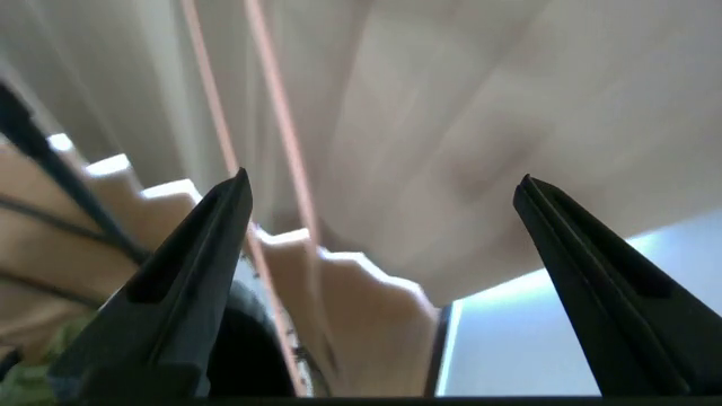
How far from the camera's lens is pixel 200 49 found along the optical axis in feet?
1.819

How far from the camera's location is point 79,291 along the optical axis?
87.6 cm

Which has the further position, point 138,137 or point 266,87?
point 138,137

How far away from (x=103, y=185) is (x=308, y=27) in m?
0.815

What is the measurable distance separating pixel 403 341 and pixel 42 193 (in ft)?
3.397

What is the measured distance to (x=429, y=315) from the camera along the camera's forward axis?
1.096 meters

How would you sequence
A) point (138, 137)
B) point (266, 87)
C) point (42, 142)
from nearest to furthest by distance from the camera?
point (42, 142), point (266, 87), point (138, 137)

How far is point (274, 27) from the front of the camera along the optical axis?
50.2 cm

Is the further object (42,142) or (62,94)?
(62,94)

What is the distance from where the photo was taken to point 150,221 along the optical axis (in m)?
0.977

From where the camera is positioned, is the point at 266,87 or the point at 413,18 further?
the point at 266,87

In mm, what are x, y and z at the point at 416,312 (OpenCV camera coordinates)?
(171, 325, 1091)

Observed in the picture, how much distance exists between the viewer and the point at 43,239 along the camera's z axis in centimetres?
89.7

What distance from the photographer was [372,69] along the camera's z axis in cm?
53.0

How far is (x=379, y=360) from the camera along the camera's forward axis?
100.4 cm

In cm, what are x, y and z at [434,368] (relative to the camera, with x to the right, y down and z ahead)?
(19.9, 43.3, 96.2)

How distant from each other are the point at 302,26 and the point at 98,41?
371 mm

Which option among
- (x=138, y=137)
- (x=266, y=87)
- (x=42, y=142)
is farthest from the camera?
(x=138, y=137)

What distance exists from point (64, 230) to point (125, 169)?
0.210 m

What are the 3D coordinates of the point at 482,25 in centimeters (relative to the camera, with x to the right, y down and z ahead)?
(14.2, -20.6, 42.2)

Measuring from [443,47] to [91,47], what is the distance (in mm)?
591

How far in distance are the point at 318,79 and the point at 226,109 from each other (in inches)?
8.36

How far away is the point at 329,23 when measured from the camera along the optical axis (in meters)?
0.477
